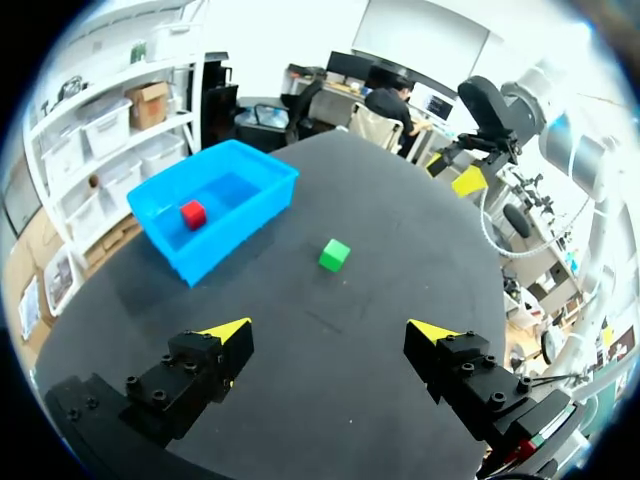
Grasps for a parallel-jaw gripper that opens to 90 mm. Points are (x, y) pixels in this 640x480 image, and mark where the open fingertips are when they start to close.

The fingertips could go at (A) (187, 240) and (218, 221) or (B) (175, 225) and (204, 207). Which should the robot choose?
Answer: B

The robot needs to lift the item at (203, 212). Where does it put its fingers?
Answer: [[175, 234], [211, 207]]

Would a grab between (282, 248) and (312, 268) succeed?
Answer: No

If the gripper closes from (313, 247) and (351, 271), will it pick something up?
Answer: Yes

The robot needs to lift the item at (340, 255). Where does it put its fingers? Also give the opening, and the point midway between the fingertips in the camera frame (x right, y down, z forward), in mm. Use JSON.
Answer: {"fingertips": [[317, 250], [347, 268]], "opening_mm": 51, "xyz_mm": [5, 21, 305]}

